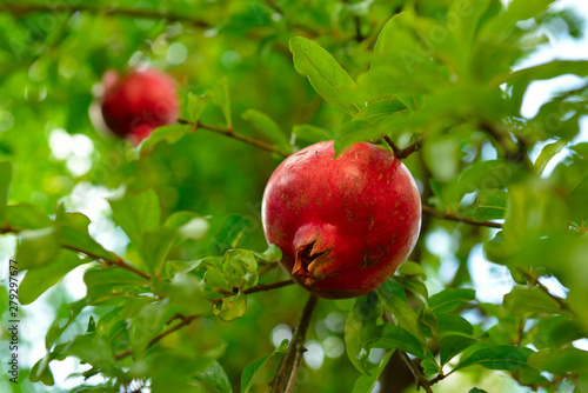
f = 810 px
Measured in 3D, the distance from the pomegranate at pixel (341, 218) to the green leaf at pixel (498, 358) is 13 centimeters.
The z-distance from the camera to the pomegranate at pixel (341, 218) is 42 centimeters.
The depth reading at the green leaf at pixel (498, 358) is 47 centimeters.
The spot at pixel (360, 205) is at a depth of 43 centimeters.
